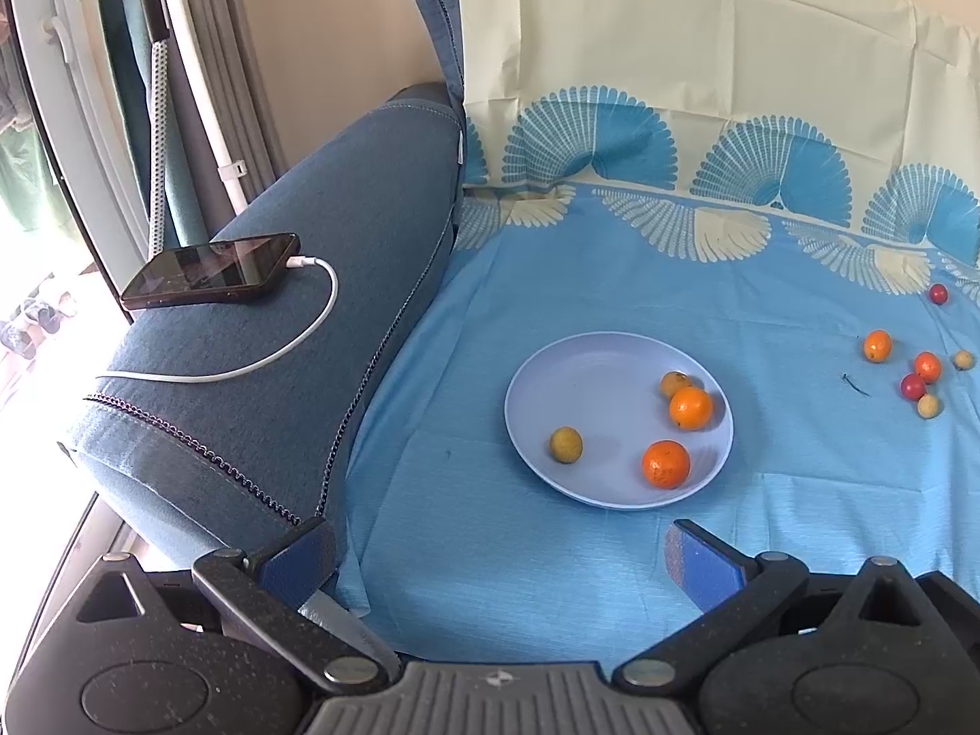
Q1. If only a small patch of counter is free, is the pale blue plate near (594, 383) the better one to put there rather than the small orange near (667, 463)?
A1. no

Q2. If this photo were rotated 360 degrees, which side would the phone be on, right or left?
A2. left

Q3. If the golden-yellow fruit near (564, 445) were pushed sideways until it fit snugly against the phone, which way would it travel in the photo, left or right?
A3. left

